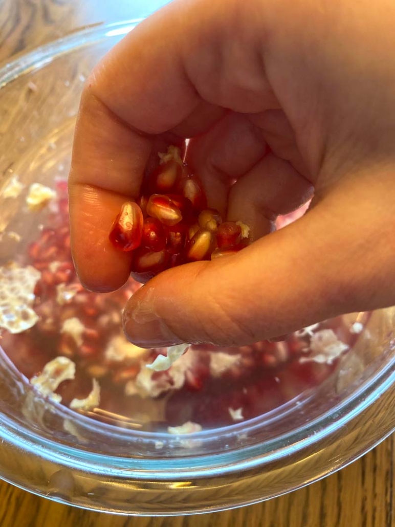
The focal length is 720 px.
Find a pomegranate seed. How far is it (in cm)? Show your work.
Pixel: (127, 227)
Endpoints: (123, 250), (132, 202)
Size in pixels = sqrt((132 - 123)**2 + (250 - 202)**2) = 49 px
Real size ~ 1.2 cm
Depth = focal length * real size / size in pixels = 720 * 1.2 / 49 = 17.6 cm
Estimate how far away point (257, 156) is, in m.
0.189
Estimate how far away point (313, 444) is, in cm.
17.7
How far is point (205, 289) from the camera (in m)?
0.141
